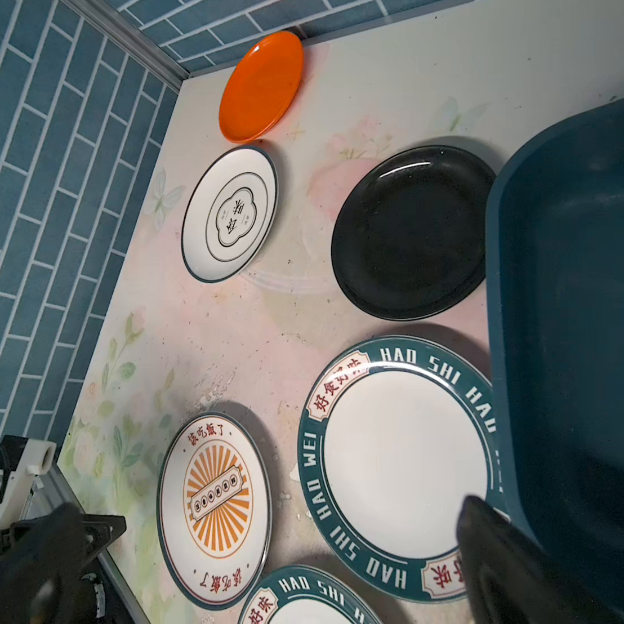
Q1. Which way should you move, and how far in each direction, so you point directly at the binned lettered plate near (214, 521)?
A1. left 5.0 centimeters, down 30.7 centimeters

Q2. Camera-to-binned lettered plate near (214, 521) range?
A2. 42.3 centimeters

